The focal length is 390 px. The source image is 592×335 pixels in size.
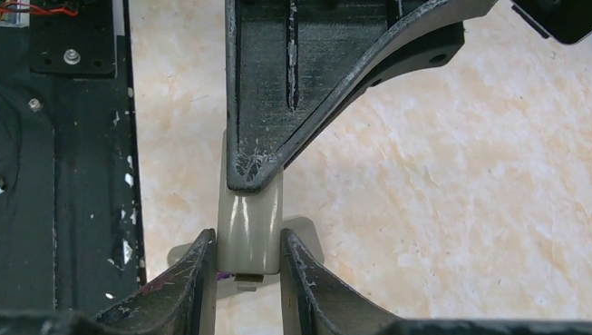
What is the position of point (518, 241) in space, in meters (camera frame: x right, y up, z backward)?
(0.252, -0.084, -0.463)

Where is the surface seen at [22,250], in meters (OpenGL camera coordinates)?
(-0.202, -0.061, -0.268)

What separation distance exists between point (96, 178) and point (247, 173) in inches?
8.96

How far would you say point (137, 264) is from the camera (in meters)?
0.30

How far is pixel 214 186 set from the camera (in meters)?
0.35

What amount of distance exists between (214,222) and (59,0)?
0.806ft

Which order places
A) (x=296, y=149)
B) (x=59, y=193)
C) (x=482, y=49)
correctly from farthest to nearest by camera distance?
(x=482, y=49) → (x=59, y=193) → (x=296, y=149)

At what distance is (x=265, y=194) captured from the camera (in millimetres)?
145

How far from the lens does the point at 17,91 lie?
0.31 meters

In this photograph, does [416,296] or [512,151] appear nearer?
[416,296]

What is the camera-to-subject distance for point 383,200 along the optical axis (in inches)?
16.26

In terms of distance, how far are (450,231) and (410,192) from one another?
0.06 m

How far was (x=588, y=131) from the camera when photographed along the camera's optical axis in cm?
58.9

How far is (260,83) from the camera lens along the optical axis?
5.76 inches

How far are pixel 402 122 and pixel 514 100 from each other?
19.5cm

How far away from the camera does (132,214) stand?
1.026 ft

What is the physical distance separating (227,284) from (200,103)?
171 millimetres

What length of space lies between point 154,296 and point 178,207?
0.851ft

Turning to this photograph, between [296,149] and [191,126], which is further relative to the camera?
[191,126]

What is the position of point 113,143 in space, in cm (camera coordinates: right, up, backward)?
(-15.8, 2.0, -32.7)

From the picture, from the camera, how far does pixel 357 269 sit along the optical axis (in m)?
0.37

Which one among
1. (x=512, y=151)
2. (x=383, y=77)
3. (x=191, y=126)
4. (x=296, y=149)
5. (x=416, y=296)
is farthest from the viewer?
(x=512, y=151)

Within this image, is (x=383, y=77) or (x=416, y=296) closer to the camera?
(x=383, y=77)
